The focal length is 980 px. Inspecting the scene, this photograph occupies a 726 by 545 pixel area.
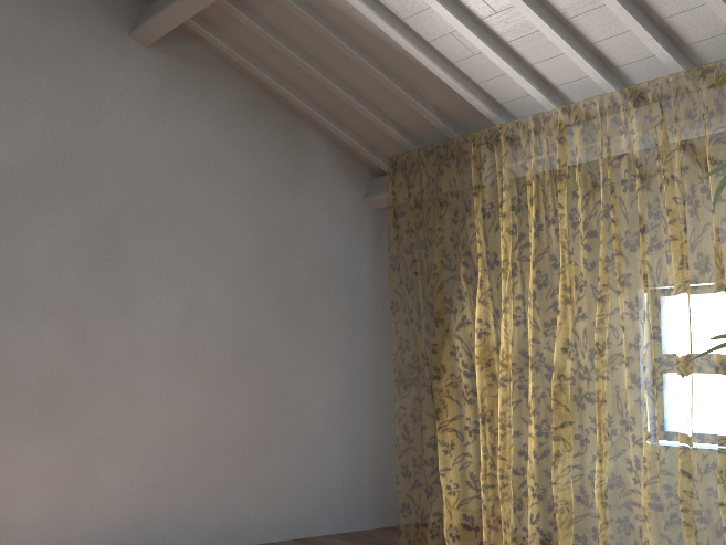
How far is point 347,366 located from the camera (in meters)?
6.95

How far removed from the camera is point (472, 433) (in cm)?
1603

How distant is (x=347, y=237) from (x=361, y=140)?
27.5 inches

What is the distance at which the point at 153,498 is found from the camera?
6.03 m

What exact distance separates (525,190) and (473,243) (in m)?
1.43

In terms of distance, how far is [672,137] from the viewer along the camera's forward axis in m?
12.9

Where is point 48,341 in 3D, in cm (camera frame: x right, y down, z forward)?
(-184, 40, 574)

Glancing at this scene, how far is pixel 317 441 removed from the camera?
6.75 metres

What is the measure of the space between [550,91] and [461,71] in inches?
21.1

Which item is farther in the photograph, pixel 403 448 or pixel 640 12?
pixel 403 448

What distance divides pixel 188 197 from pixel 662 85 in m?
8.68

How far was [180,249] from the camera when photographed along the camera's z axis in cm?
628

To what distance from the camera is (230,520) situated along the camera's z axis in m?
6.32

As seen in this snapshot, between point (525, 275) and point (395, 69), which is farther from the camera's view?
point (525, 275)

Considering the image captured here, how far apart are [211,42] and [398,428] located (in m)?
11.7

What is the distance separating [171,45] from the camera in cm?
636

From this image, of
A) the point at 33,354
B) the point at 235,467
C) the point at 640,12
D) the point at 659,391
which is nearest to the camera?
the point at 640,12

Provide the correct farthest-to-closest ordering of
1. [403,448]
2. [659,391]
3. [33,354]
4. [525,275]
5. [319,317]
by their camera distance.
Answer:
1. [403,448]
2. [525,275]
3. [659,391]
4. [319,317]
5. [33,354]

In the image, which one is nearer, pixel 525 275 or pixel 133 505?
pixel 133 505

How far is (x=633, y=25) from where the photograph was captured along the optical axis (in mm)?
4685

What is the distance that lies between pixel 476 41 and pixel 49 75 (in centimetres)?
256

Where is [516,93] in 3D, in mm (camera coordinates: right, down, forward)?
(887, -1033, 5671)

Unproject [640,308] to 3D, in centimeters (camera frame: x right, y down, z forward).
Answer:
(388, 51, 1367)
